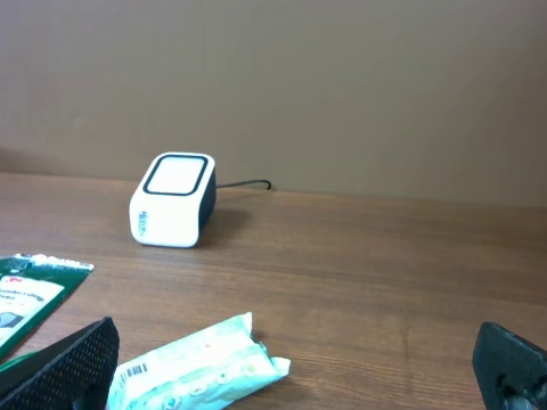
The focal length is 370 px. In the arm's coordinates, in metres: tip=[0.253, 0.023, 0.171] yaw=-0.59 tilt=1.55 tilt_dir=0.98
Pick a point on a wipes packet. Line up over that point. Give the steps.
Wipes packet: pixel (214, 366)
Going straight down, the gripper lands: below the picture
Offset right in the picture ≈ -0.054 m
Offset up in the picture ≈ 0.118 m
Picture right, in the arm's axes = (cos(yaw), sin(yaw)) = (cos(-0.59), sin(-0.59)) = (0.831, -0.556)
Picture up, in the arm's axes = (-sin(yaw), cos(yaw)) = (0.556, 0.831)
Move = offset right · picture right + offset up · picture up = -0.054 · (0.831, -0.556) + 0.118 · (0.556, 0.831) = (0.021, 0.128) m
New position = tip + move = (0.253, 0.023) + (0.021, 0.128) = (0.274, 0.151) m
Distance to move = √(0.021² + 0.128²) = 0.130 m
Lined up already (within 0.02 m)? 0.130 ≥ 0.02, so no
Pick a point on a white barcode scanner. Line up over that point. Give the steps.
White barcode scanner: pixel (174, 197)
Going straight down, the gripper lands: below the picture
Offset right in the picture ≈ -0.146 m
Offset up in the picture ≈ 0.342 m
Picture right, in the arm's axes = (cos(yaw), sin(yaw)) = (cos(-0.59), sin(-0.59)) = (0.831, -0.556)
Picture up, in the arm's axes = (-sin(yaw), cos(yaw)) = (0.556, 0.831)
Move = offset right · picture right + offset up · picture up = -0.146 · (0.831, -0.556) + 0.342 · (0.556, 0.831) = (0.069, 0.365) m
New position = tip + move = (0.253, 0.023) + (0.069, 0.365) = (0.322, 0.388) m
Distance to move = √(0.069² + 0.365²) = 0.371 m
Lined up already (within 0.02 m)? 0.371 ≥ 0.02, so no
